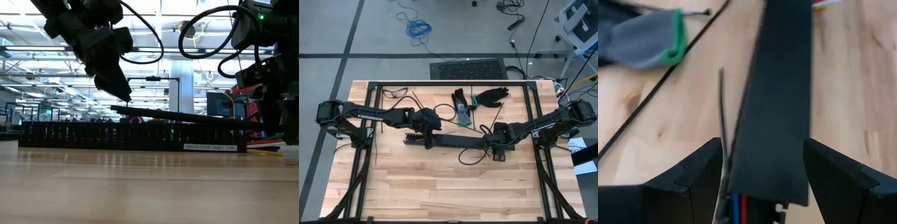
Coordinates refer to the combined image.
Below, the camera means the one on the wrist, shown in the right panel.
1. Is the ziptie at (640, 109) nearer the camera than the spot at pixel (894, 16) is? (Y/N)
Y
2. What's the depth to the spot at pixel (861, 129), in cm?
23.1 centimetres
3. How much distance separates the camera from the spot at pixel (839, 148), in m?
0.219 metres
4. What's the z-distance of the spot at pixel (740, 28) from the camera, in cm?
25.6 centimetres
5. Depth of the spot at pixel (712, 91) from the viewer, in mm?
221 millimetres
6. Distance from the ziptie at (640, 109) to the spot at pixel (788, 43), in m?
0.162 metres
